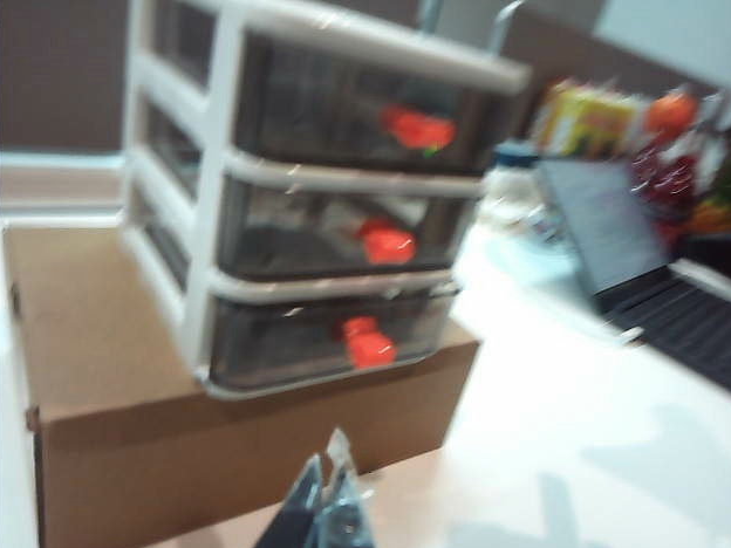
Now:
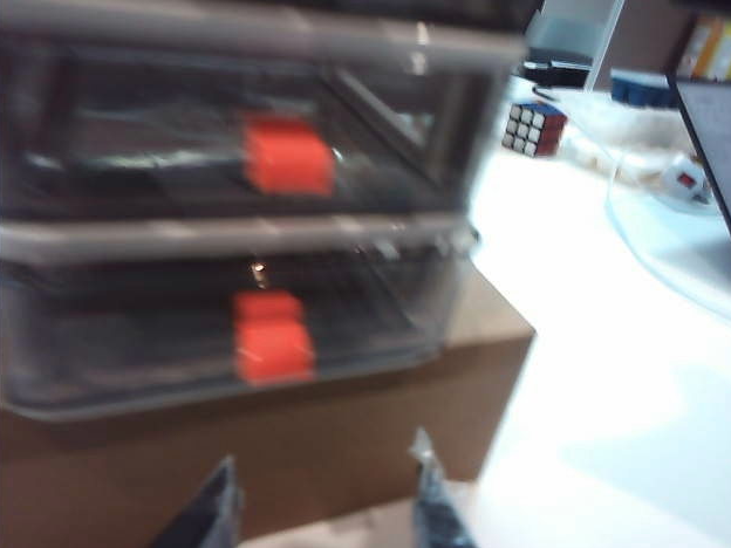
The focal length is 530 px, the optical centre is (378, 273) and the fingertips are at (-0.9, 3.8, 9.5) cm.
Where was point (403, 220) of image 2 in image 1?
[422, 275]
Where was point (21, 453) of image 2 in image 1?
[205, 424]
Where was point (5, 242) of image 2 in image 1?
[245, 292]
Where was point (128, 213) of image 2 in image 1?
[300, 275]
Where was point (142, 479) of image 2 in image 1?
[265, 442]
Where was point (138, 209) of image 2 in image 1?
[306, 272]
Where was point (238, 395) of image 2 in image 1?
[335, 380]
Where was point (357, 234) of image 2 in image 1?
[401, 283]
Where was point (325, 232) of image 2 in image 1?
[387, 282]
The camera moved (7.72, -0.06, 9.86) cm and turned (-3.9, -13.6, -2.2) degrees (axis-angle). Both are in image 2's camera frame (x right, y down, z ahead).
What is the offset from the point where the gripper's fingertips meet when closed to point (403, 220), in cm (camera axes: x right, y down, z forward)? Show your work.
Same point in image 1: (422, 275)
Lens distortion: small
Without the rotation = (422, 275) rotated by (3.9, 13.6, 2.2) degrees = (555, 242)
Parallax in x = 555 - 403 = 152 px
Pixels from centre = 555 - 378 = 177 px
Depth = (focal length * move right - pixels from centre * move ahead) / parallax = (530 * 7.72 - 177 * 9.86) / 152 = (4091.6 - 1745.22) / 152 = 2346.38 / 152 = 15.4 cm
Right of the camera = (x - centre x) * depth / focal length = (403 - 378) * 15.4 / 530 = 0.7 cm
Down from the camera = (y - centre y) * depth / focal length = (220 - 273) * 15.4 / 530 = -1.5 cm
Offset = (right, down, depth) - fingertips = (0.7, -1.5, 15.4) - (-0.9, 3.8, 9.5) = (1.6, -5.3, 5.9) cm
Between the fingers? no
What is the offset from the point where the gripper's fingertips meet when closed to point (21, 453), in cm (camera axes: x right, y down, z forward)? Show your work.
Same point in image 1: (205, 424)
Lens distortion: small
Without the rotation = (205, 424) rotated by (3.9, 13.6, 2.2) degrees = (334, 375)
Parallax in x = 334 - 21 = 313 px
Pixels from centre = 334 - 378 = -44 px
Depth = (focal length * move right - pixels from centre * move ahead) / parallax = (530 * 7.72 - (-44) * 9.86) / 313 = (4091.6 - (-433.84)) / 313 = 4525.44 / 313 = 14.5 cm
Right of the camera = (x - centre x) * depth / focal length = (21 - 378) * 14.5 / 530 = -9.8 cm
Down from the camera = (y - centre y) * depth / focal length = (453 - 273) * 14.5 / 530 = 4.9 cm
Offset = (right, down, depth) - fingertips = (-9.8, 4.9, 14.5) - (-0.9, 3.8, 9.5) = (-8.9, 1.1, 5.0) cm
Between the fingers? no
